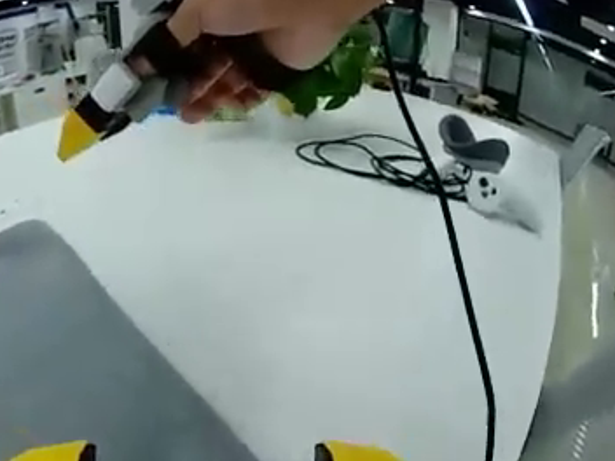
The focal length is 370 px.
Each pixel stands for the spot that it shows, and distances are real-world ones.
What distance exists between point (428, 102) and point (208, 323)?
5.131 feet

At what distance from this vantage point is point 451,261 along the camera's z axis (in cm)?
39.3

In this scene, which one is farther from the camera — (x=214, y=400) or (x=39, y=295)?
(x=39, y=295)

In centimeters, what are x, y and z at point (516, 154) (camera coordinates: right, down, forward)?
(64.2, -24.2, 97.6)

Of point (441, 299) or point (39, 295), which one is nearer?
point (39, 295)

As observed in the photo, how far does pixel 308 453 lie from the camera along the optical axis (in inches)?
7.27

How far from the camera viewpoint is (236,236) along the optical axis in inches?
14.78

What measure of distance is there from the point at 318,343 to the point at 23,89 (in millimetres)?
2714

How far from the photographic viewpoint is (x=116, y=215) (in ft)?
1.268

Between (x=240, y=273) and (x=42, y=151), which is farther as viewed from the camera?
(x=42, y=151)

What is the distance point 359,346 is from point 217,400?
11.2 cm

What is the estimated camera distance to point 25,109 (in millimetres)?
1930

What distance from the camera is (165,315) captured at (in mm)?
264

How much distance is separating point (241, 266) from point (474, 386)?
8.88 inches

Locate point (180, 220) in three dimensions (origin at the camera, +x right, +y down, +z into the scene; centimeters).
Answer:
(-13.8, -1.2, 39.1)

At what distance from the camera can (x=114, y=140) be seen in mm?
648

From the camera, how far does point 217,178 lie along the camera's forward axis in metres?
0.503

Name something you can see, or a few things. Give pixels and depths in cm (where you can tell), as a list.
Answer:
- potted plant (329, 72): 60.0 cm
- white table (269, 255): 35.1 cm
- black cable (456, 255)
